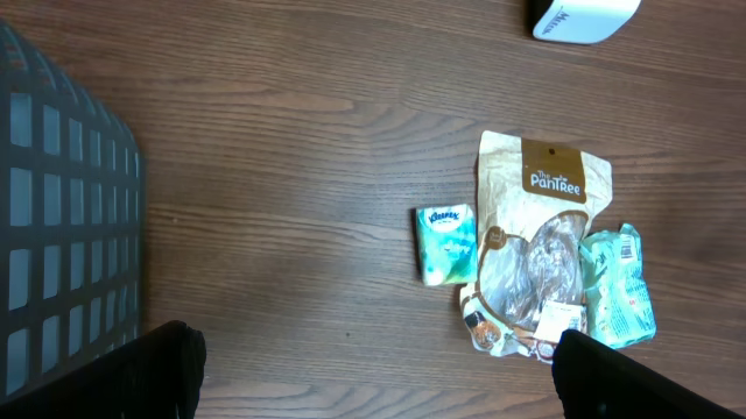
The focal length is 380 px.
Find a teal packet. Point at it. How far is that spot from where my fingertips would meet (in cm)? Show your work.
Where the fingertips would meet: pixel (371, 344), depth: about 9.5 cm
Teal packet: pixel (618, 297), depth: about 39.2 cm
Forward = object depth - fingertip depth = 39.2 - 9.5 = 29.7 cm
Right of the fingertips: about 25.5 cm
Down from the fingertips: about 5.7 cm
Total distance = sqrt(forward^2 + right^2 + down^2) = sqrt(29.7^2 + 25.5^2 + 5.7^2) = 39.6 cm
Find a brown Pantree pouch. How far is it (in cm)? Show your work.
Pixel: (544, 182)
Edges: (521, 353), (549, 144)
Size in the image = sqrt((549 - 521)^2 + (353 - 144)^2) = 211 px
Physical size: about 21.8 cm
Depth = focal length * physical size / size in the image = 380 * 21.8 / 211 = 39.3 cm
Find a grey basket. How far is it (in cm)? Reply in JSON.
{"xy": [71, 158], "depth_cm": 20.3}
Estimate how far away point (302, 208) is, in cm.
37.2
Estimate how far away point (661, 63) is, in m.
0.437
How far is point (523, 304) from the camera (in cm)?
37.1
